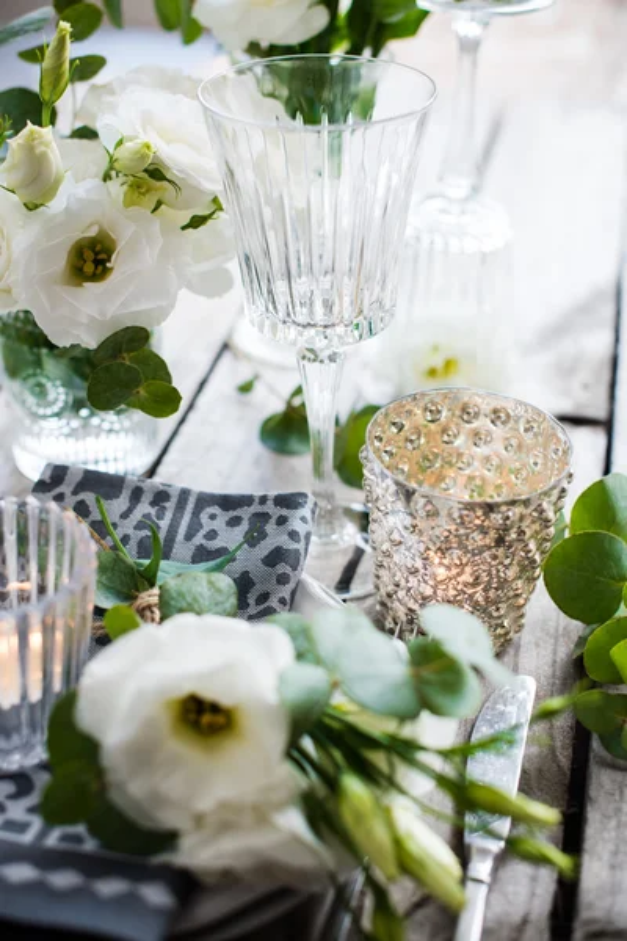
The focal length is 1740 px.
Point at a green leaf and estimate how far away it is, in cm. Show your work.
Location: (366, 662)
Endpoints: (318, 612), (416, 715)
Size in the image = √((416 − 318)² + (715 − 612)²) = 142 px
Real size ≈ 4.3 cm
Distance = focal length × real size / size in the image = 1740 × 4.3 / 142 = 52.7 cm
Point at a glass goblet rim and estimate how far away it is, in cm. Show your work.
Location: (314, 127)
Endpoints: (198, 96), (436, 93)
Size in the image = √((436 − 198)² + (96 − 93)²) = 238 px
Real size ≈ 8.8 cm
Distance = focal length × real size / size in the image = 1740 × 8.8 / 238 = 64.3 cm
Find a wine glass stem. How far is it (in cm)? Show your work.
Location: (322, 432)
Endpoints: (318, 350), (328, 540)
Size in the image = √((328 − 318)² + (540 − 350)²) = 190 px
Real size ≈ 7.9 cm
Distance = focal length × real size / size in the image = 1740 × 7.9 / 190 = 72.3 cm
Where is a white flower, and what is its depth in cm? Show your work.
Location: (190, 719)
Endpoints: (108, 784), (289, 640)
Size in the image = √((289 − 108)² + (784 − 640)²) = 231 px
Real size ≈ 6.7 cm
Distance = focal length × real size / size in the image = 1740 × 6.7 / 231 = 50.5 cm
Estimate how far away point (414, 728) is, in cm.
54.2
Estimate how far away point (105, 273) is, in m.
0.675
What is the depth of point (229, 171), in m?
0.663
